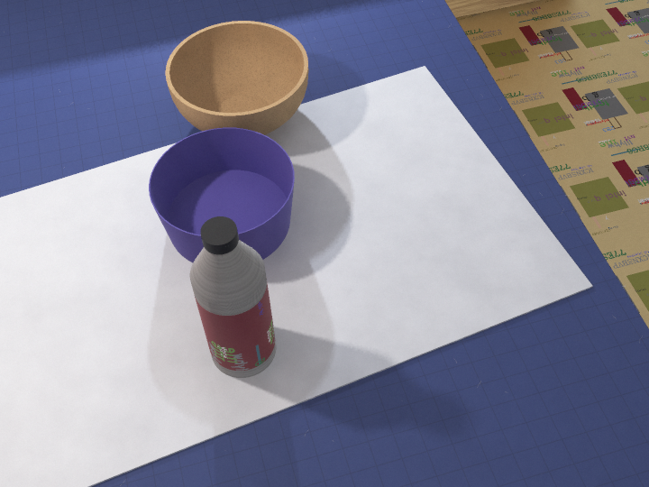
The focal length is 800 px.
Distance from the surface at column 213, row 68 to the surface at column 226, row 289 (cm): 44
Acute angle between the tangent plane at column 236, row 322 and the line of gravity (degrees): 0
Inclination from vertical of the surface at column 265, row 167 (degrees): 7
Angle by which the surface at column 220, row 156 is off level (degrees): 83
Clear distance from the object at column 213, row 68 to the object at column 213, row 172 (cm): 1
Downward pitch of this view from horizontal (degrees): 53
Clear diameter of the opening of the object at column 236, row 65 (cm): 16
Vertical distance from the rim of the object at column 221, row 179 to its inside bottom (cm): 6
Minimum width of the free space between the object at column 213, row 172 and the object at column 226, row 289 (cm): 6
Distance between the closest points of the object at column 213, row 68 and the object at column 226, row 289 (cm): 22
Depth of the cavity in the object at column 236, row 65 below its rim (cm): 8
